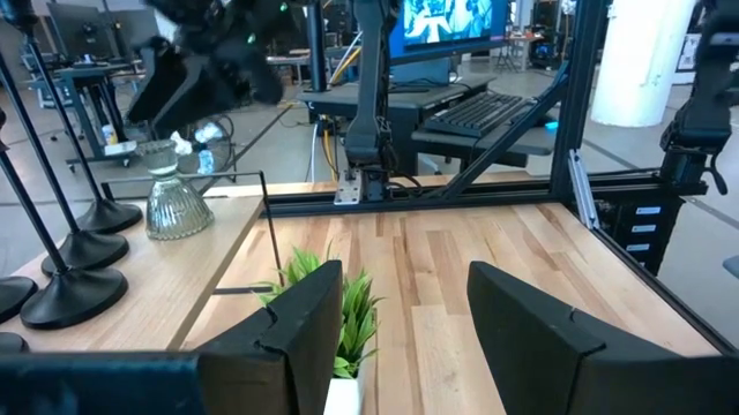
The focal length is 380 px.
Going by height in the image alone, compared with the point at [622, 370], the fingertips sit higher.
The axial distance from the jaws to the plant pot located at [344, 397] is 14.6 cm.
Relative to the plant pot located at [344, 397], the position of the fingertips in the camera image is higher.
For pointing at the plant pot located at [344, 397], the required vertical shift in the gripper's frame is down.
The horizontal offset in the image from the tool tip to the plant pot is 3.5 cm left.
